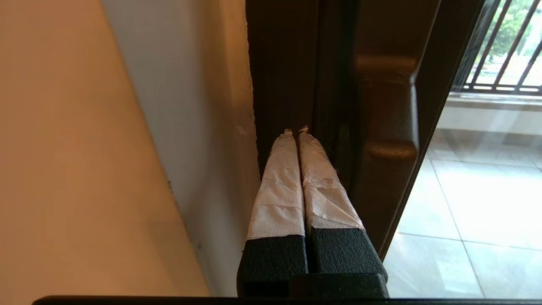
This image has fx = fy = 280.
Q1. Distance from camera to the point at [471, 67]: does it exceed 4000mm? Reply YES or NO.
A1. NO

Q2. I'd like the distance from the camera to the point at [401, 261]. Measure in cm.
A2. 125.3cm, roughly.

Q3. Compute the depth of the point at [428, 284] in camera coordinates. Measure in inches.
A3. Roughly 45.9in.

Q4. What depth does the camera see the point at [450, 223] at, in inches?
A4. 54.3in, roughly.

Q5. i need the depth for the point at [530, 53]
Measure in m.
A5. It's 1.619m away.

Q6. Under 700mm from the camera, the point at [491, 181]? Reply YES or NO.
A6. NO

